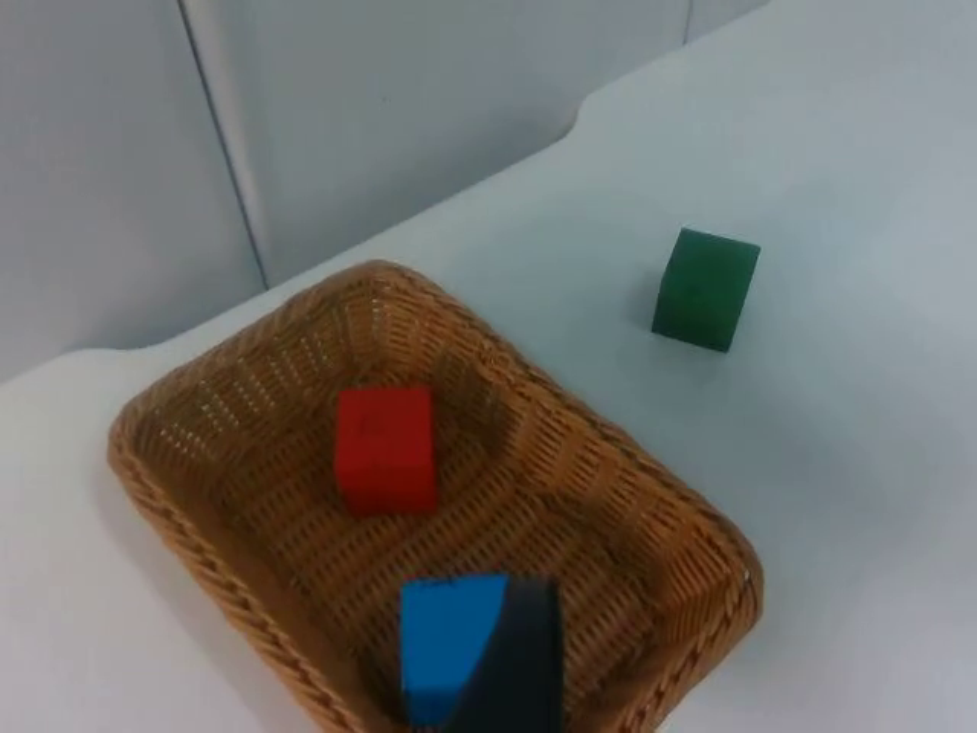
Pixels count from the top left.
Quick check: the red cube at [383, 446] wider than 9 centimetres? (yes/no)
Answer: no
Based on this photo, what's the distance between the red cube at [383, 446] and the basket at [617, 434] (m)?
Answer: roughly 0.117 metres
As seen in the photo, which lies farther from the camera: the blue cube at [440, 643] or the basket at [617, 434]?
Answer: the basket
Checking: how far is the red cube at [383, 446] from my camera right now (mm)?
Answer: roughly 466 millimetres
